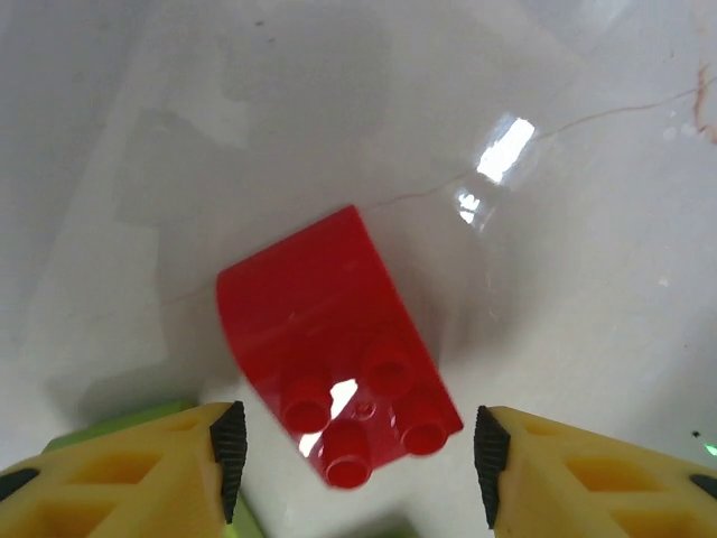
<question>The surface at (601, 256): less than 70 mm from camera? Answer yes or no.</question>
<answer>No.</answer>
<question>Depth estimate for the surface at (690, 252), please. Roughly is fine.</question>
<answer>100 mm.</answer>
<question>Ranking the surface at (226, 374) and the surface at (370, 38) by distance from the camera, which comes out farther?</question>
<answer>The surface at (226, 374).</answer>
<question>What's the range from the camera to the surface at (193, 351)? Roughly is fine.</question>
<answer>95 mm.</answer>
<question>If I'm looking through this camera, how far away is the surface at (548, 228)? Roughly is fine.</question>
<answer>93 mm.</answer>
